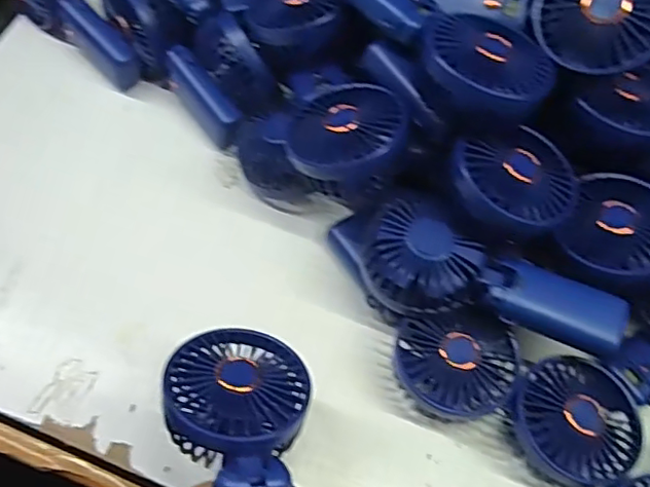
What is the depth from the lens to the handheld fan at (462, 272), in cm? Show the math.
Opposite edges: (366, 229), (612, 352)
Physical size across the view ≈ 19.0 cm
Size in the image = √((612 - 366)² + (352 - 229)²) = 275 px
Focal length ≈ 600 px
Distance = focal length × physical size / size in the image = 600 × 19.0 / 275 = 41.5 cm
